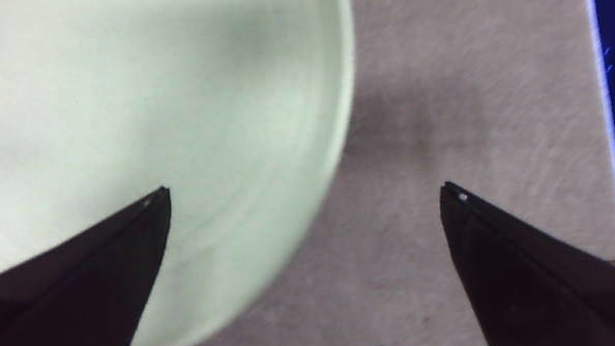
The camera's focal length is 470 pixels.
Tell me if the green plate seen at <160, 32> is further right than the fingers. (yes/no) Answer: No
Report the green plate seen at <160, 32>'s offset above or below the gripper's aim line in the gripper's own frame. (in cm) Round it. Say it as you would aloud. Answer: Three centimetres up
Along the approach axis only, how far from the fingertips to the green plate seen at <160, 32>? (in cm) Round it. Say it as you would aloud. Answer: Eight centimetres
